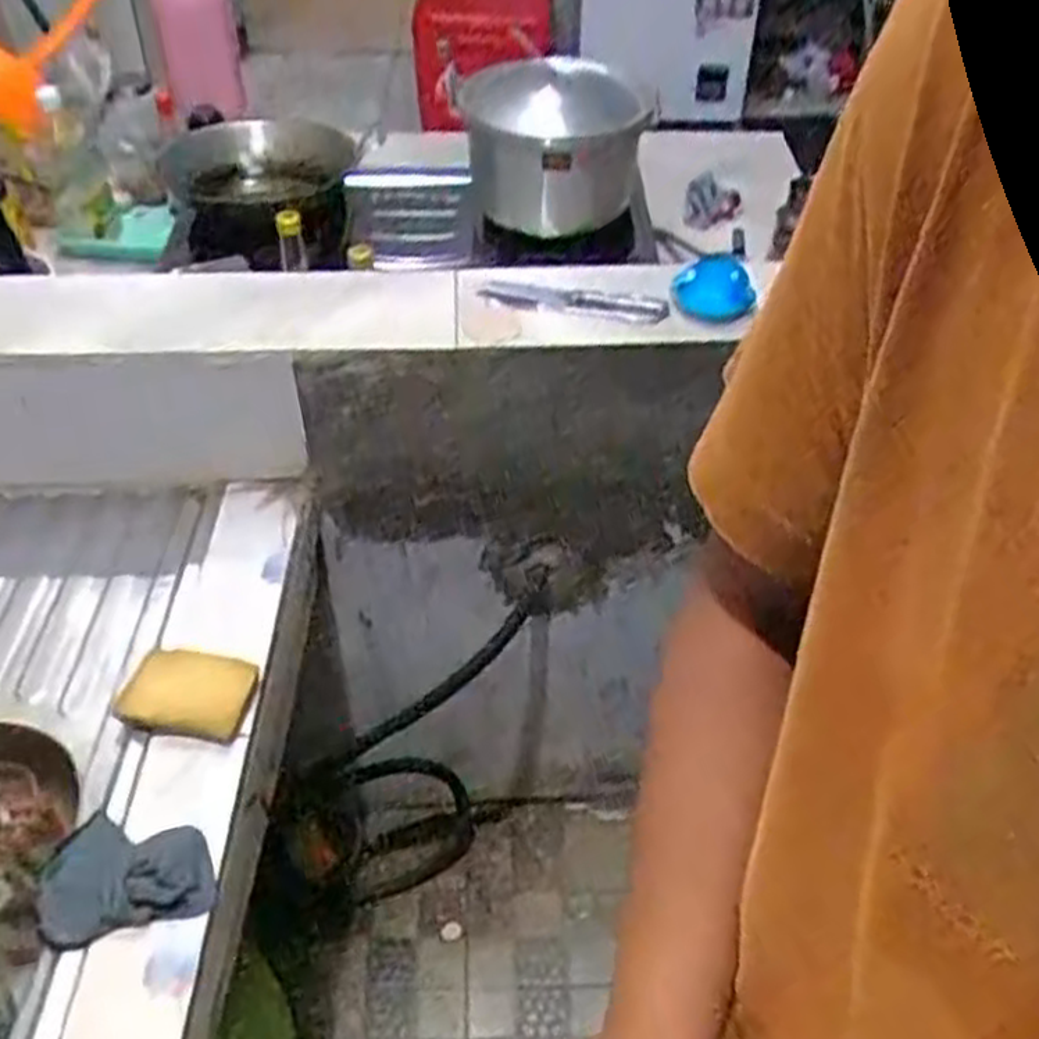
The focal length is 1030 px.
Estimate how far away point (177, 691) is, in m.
0.84
